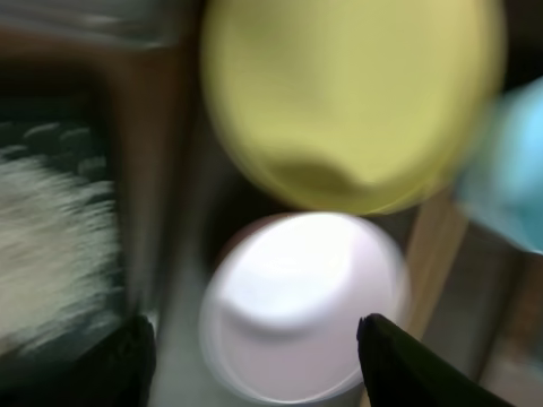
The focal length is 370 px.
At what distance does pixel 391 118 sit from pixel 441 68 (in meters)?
0.048

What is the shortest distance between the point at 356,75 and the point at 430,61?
5.6cm

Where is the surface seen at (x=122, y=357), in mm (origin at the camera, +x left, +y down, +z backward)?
(30, 31, -73)

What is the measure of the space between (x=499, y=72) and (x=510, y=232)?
0.399 ft

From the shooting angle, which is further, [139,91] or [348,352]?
[348,352]

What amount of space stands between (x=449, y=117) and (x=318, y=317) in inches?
6.65

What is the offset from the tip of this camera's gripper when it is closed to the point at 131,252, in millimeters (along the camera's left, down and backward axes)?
(80, -4, -124)

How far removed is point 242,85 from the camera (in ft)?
0.710

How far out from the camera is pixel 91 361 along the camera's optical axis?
0.066 m

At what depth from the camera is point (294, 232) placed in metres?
0.249

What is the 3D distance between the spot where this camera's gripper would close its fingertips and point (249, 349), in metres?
0.165

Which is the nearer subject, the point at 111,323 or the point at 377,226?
the point at 111,323

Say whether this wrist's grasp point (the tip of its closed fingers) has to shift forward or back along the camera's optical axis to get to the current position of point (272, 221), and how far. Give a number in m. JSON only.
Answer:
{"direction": "forward", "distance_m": 0.149}

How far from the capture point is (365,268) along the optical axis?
248 mm

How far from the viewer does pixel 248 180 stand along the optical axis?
0.233m

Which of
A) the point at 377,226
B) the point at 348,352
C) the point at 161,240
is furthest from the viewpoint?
the point at 377,226

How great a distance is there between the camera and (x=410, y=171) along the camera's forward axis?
26.0cm

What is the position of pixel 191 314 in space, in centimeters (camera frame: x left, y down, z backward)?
(5.3, 7.4, -24.0)

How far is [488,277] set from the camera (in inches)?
12.53

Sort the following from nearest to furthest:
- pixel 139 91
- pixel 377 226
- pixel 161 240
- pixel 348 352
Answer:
pixel 139 91, pixel 161 240, pixel 348 352, pixel 377 226

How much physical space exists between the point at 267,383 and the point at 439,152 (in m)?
0.194

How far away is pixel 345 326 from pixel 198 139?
0.526ft

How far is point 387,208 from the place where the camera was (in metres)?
0.246

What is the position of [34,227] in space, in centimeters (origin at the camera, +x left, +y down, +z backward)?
(13.1, 1.3, -19.5)

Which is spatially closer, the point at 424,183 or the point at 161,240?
the point at 161,240

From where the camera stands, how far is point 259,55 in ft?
0.711

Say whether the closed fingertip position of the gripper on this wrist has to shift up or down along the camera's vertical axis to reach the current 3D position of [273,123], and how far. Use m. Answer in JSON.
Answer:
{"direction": "up", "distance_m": 0.083}
